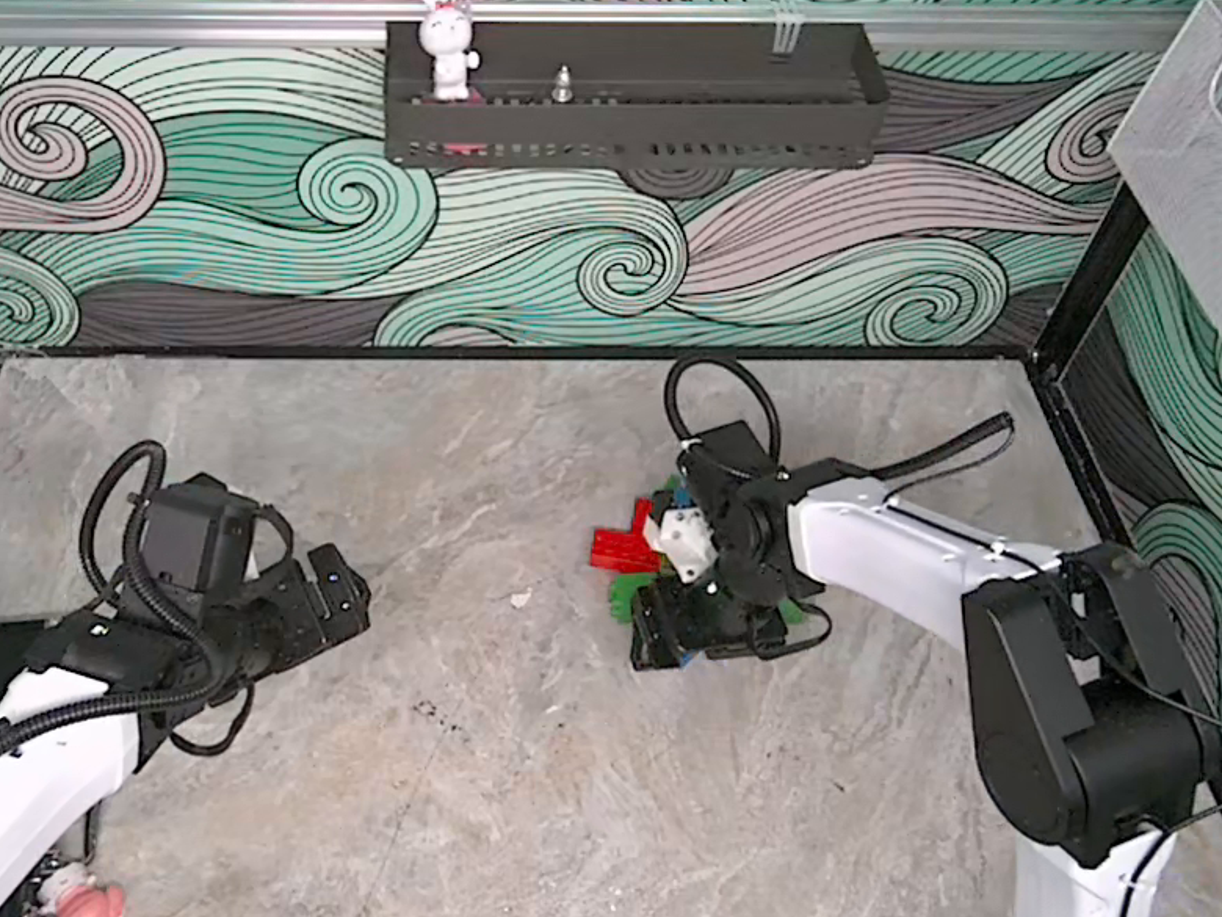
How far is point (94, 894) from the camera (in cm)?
83.9
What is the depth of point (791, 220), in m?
1.161
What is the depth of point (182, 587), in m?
0.645
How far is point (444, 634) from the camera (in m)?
1.024
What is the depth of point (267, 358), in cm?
124.2
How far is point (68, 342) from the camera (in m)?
1.271
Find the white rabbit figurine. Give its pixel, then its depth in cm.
(445, 32), 90.7 cm
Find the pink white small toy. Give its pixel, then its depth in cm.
(74, 914), 82.7 cm
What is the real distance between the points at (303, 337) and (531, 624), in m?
0.434
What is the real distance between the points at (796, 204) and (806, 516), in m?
0.534
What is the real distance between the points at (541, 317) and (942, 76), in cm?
45.1
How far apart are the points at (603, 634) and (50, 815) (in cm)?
58.4
